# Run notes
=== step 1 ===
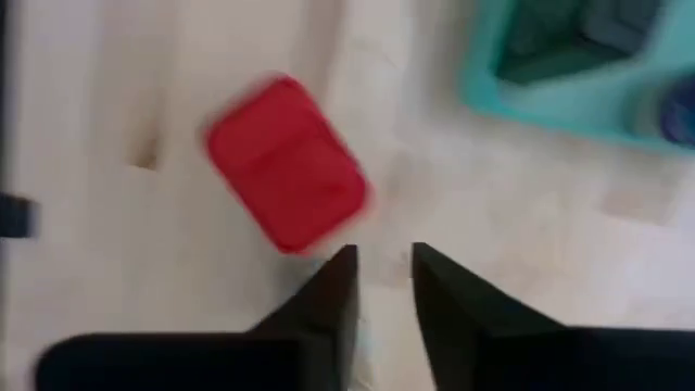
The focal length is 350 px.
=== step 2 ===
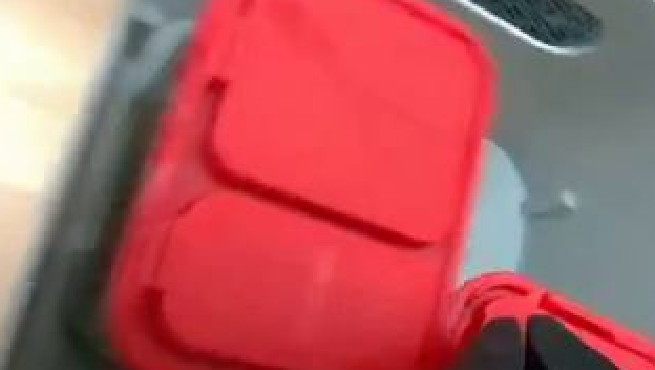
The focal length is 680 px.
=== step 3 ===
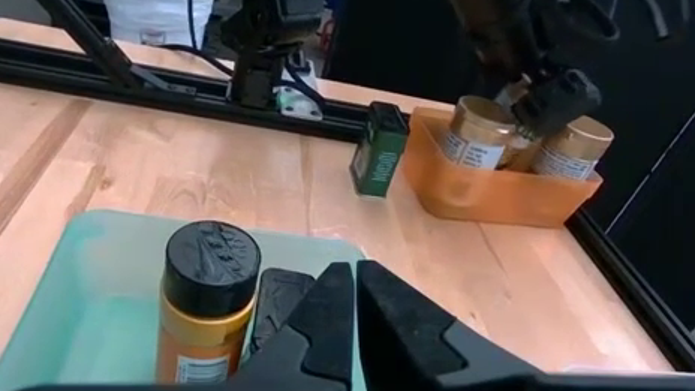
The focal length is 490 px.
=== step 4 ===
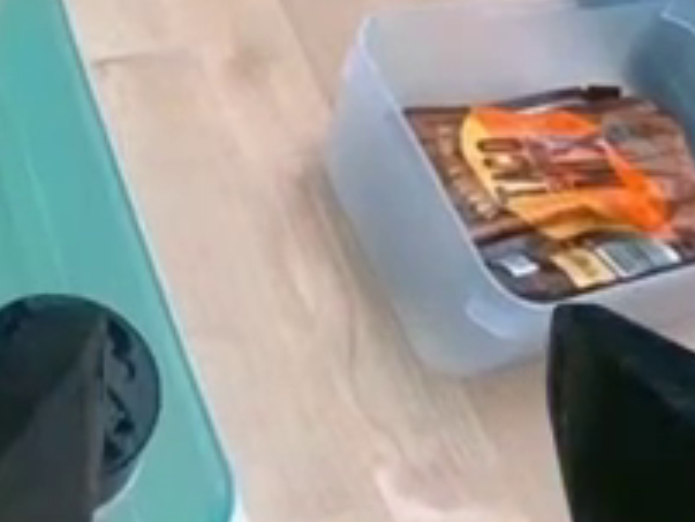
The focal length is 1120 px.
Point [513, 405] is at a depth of 16 in.
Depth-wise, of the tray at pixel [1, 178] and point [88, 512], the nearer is point [88, 512].
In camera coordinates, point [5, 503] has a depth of 3 in.
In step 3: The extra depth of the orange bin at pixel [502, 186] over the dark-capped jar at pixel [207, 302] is 11 in.
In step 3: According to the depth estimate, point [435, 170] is 19 in from the camera.
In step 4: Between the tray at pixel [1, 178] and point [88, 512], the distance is 12 in.
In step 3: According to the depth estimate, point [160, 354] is 9 in from the camera.
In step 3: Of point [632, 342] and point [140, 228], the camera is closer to point [140, 228].
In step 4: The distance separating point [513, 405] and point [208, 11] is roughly 8 in.
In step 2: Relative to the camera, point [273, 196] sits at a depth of 4 in.
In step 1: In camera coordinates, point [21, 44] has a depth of 8 in.
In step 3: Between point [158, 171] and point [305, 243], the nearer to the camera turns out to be point [305, 243].
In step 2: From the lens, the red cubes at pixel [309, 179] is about 4 in away.
